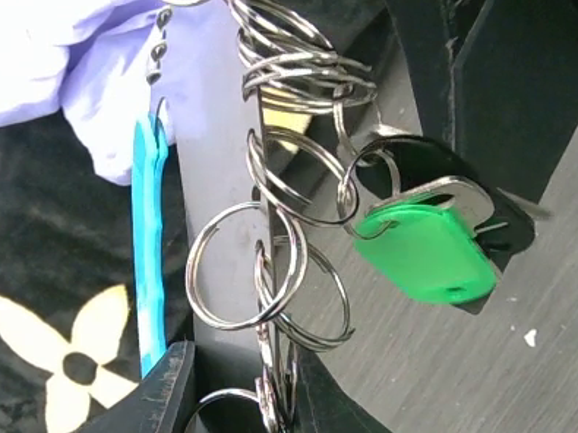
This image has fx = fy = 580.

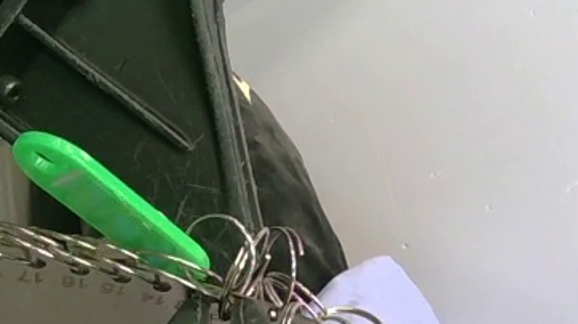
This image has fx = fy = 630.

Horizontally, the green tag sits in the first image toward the right.
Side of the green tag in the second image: left.
